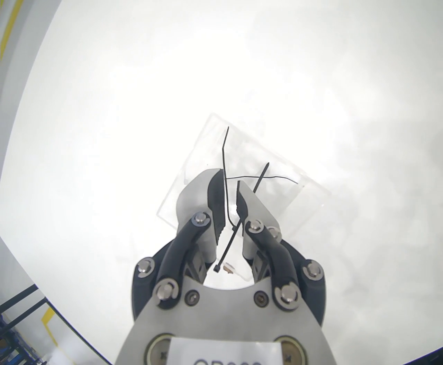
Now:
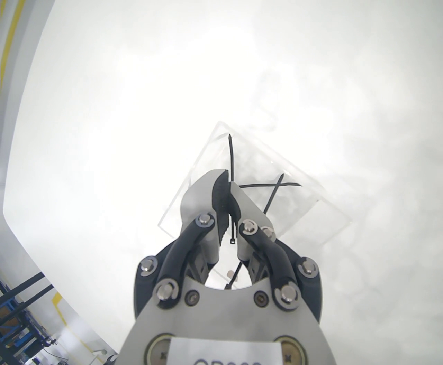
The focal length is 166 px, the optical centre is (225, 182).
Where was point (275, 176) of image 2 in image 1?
[262, 165]
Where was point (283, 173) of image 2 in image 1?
[269, 162]
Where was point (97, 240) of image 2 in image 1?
[90, 243]
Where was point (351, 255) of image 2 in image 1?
[340, 236]
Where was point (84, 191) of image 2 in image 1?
[78, 192]
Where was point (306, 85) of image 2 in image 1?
[287, 79]
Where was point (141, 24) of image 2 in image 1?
[135, 30]
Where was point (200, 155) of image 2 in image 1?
[193, 149]
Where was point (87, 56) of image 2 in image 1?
[84, 60]
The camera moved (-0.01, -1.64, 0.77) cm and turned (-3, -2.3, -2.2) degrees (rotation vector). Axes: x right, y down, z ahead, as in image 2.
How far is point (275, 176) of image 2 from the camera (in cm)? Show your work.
In image 1: (262, 165)
Lens distortion: small
Corrected for the turn = (262, 165) rotated by (3, 2.3, 2.2) degrees = (270, 158)
Parallax in y = 158 − 176 = -18 px
Pixels from centre = 158 − 182 = -24 px
Depth = (focal length × move down − pixels from centre × move ahead) / parallax = (166 × (-1.64) − (-24) × 0.77) / (-18) = (-272.24 − (-18.48)) / (-18) = -253.76 / (-18) = 14.1 cm
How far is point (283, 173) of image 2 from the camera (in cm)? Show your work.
In image 1: (269, 162)
Lens distortion: small
Corrected for the turn = (269, 162) rotated by (3, 2.3, 2.2) degrees = (277, 155)
Parallax in y = 155 − 173 = -18 px
Pixels from centre = 155 − 182 = -27 px
Depth = (focal length × move down − pixels from centre × move ahead) / parallax = (166 × (-1.64) − (-27) × 0.77) / (-18) = (-272.24 − (-20.79)) / (-18) = -251.45 / (-18) = 14.0 cm
